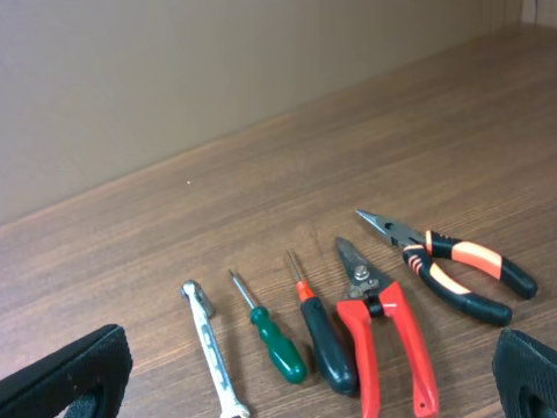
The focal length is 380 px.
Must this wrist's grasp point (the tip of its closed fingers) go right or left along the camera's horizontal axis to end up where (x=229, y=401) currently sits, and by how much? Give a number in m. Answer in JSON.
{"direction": "left", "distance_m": 0.041}

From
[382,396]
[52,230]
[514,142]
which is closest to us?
[382,396]

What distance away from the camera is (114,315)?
1.228 feet

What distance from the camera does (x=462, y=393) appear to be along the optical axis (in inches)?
8.54

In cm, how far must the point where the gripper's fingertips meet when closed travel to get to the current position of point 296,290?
23.0

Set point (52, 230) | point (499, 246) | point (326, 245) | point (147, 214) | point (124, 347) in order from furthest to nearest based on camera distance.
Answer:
point (52, 230), point (147, 214), point (326, 245), point (499, 246), point (124, 347)

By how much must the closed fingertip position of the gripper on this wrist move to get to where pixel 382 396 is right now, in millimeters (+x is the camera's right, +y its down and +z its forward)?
(58, 84, 138)

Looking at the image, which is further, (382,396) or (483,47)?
(483,47)

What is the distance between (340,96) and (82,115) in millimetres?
385

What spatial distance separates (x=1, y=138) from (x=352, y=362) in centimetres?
57.6

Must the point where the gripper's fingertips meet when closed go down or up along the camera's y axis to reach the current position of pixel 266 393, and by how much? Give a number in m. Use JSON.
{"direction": "down", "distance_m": 0.093}

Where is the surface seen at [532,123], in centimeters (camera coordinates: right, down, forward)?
(27.9, -9.4, 38.9)

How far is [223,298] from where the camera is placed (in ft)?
1.128

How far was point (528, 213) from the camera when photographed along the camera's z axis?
30.1 centimetres

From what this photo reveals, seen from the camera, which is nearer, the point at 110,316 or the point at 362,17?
the point at 110,316

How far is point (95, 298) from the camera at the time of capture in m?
0.403

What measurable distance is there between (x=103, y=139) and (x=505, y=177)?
0.544 m

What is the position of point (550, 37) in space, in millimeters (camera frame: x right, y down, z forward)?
(413, -260, 531)

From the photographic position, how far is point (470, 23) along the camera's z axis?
0.599 meters

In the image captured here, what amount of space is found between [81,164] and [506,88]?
618 mm

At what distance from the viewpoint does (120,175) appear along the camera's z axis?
0.625 m

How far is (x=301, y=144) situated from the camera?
516 millimetres

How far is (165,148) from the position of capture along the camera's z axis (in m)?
0.615

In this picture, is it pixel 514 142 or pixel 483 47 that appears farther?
pixel 483 47

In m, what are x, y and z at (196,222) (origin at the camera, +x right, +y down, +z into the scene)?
(-0.095, 0.016, 0.453)

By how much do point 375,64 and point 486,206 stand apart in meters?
0.370

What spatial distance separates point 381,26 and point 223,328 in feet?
1.661
